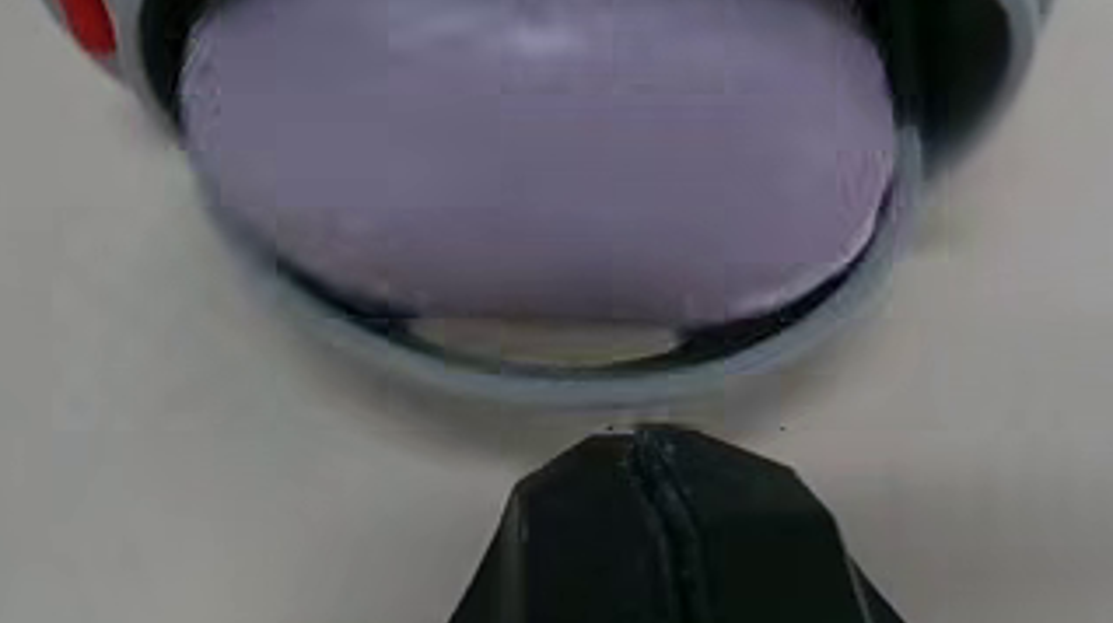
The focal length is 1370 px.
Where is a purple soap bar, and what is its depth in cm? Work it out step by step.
Location: (512, 138)
Edge pixels: (188, 123), (894, 155)
Span in pixels = √((894 - 188)² + (155 - 123)²) = 707 px
Real span ≈ 4.7 cm
Depth = focal length × real span / span in pixels = 1370 × 4.7 / 707 = 9.1 cm
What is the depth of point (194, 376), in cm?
11.1
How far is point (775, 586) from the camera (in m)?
0.071
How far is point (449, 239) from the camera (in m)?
0.088
